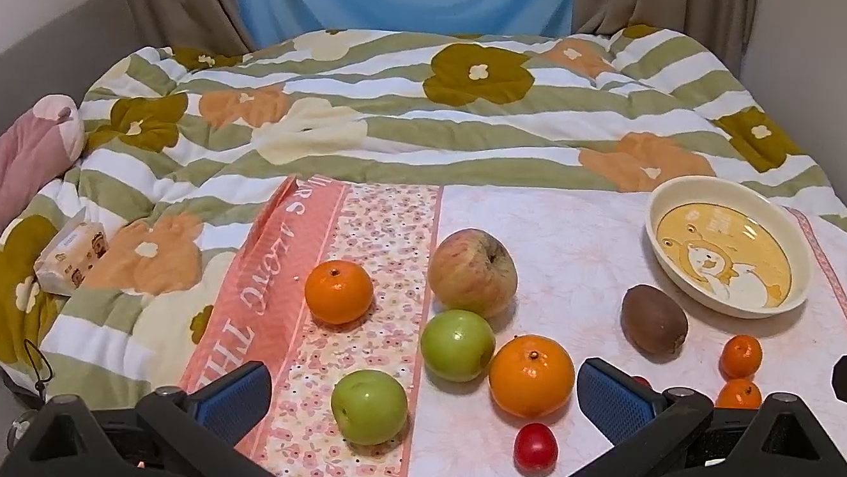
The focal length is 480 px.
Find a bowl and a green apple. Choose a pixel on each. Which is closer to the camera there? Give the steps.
Bowl: pixel (736, 252), depth ≈ 42.8 cm
Green apple: pixel (370, 399), depth ≈ 30.9 cm
Comparison: 30.9 < 42.8
Answer: green apple
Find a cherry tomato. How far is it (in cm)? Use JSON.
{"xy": [533, 443], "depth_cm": 29.9}
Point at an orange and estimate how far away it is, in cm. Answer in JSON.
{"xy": [529, 371], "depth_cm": 31.5}
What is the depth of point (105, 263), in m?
0.72
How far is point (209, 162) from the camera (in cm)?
96.6
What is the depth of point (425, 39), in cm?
117.3
